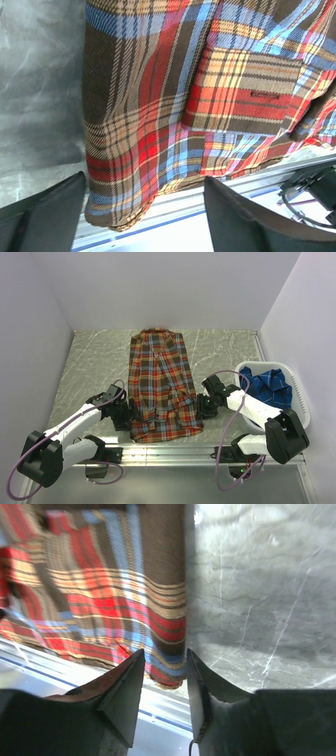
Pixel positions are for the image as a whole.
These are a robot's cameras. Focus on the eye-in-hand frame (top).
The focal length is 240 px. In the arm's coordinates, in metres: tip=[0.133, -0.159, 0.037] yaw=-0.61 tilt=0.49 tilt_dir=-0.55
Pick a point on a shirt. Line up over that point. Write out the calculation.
Shirt: pixel (205, 93)
Spot straight below the gripper: (139, 171)
Offset right in the picture ≈ 0.047 m
Offset up in the picture ≈ 0.039 m
Picture right, in the arm's axes = (cos(yaw), sin(yaw)) = (cos(-0.61), sin(-0.61)) = (0.820, -0.573)
Picture up, in the arm's axes = (-sin(yaw), cos(yaw)) = (0.573, 0.820)
Move = offset right × picture right + offset up × picture up = 0.047 × (0.820, -0.573) + 0.039 × (0.573, 0.820) = (0.061, 0.005) m
Goal = tip + move = (0.133, -0.159) + (0.061, 0.005) = (0.194, -0.154) m
Distance to move = √(0.061² + 0.005²) = 0.061 m
Already lined up (within 0.02 m)? 0.061 ≥ 0.02, so no
